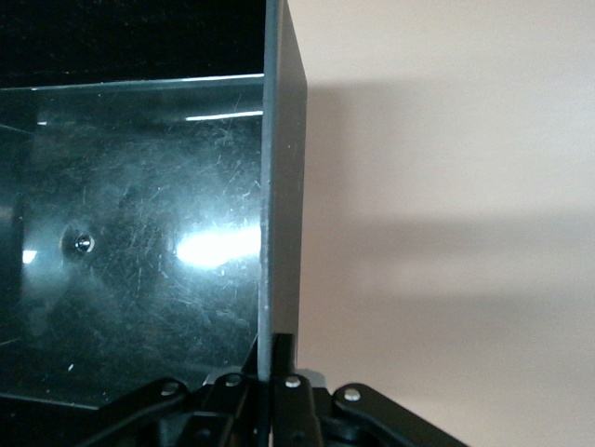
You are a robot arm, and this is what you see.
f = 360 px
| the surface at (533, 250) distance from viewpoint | 11.0 in |
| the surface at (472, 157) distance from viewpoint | 11.0 in |
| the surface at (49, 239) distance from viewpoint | 10.2 in |
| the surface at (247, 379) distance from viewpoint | 4.7 in |
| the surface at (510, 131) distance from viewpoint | 10.7 in |
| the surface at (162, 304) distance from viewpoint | 9.7 in |
